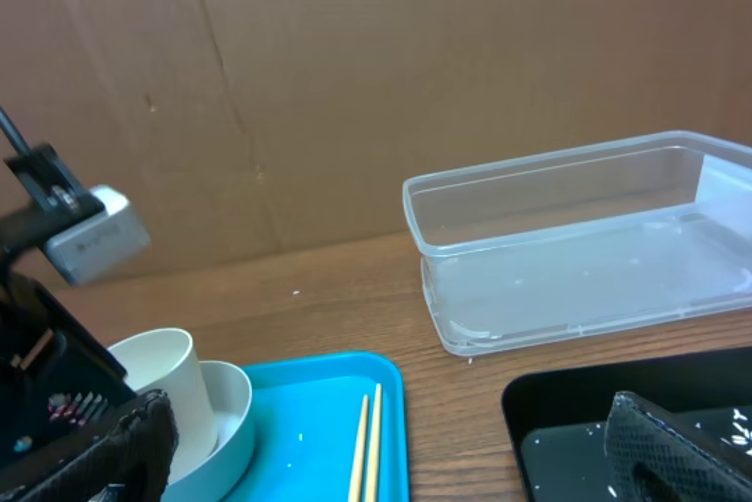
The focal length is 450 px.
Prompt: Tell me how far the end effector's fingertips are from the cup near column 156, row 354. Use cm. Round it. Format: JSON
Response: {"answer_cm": 27}

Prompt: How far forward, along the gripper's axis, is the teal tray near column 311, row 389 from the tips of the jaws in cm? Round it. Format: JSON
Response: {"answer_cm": 22}

